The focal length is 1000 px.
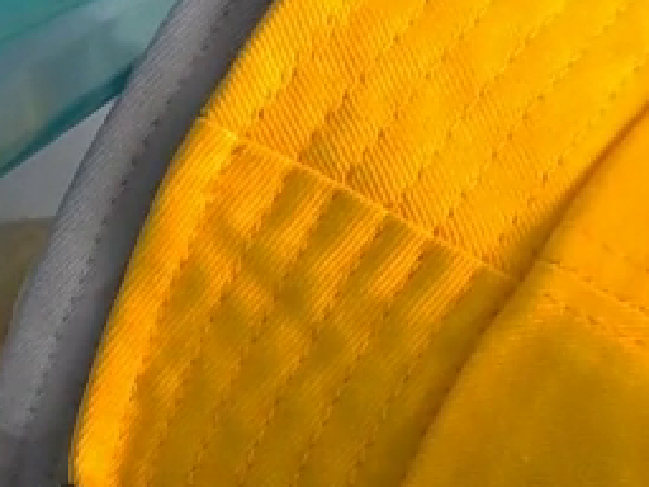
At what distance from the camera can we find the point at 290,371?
5.48 inches

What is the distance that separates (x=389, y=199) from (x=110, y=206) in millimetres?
39

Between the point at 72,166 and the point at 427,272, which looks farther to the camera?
the point at 72,166

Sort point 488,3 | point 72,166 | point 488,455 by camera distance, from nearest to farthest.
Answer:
point 488,455 < point 488,3 < point 72,166

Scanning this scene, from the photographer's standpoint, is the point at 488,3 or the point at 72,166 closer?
the point at 488,3

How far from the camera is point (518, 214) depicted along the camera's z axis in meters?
0.144

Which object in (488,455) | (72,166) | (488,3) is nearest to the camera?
(488,455)

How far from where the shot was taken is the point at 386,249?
142 millimetres

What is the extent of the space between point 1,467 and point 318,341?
5.0 cm

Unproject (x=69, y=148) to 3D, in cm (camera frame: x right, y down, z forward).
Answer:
(-7.0, -2.6, 27.2)

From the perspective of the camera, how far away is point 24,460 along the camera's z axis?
0.454 ft

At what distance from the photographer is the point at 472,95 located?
150 millimetres

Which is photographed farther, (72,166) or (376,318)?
(72,166)

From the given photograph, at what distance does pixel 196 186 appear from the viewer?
14.0 centimetres

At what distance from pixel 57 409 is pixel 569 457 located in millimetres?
69

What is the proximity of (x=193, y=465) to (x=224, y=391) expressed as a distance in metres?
0.011

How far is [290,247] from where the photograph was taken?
0.466 feet

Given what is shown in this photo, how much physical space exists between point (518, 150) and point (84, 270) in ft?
0.205

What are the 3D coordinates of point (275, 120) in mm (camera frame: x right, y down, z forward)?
(-7, -17, 144)

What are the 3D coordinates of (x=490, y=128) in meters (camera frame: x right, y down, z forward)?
(0.022, -0.015, 0.149)

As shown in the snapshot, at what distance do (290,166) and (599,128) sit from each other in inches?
1.70

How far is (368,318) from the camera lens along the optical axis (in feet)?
0.460

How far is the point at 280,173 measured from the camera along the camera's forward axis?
14.3 centimetres
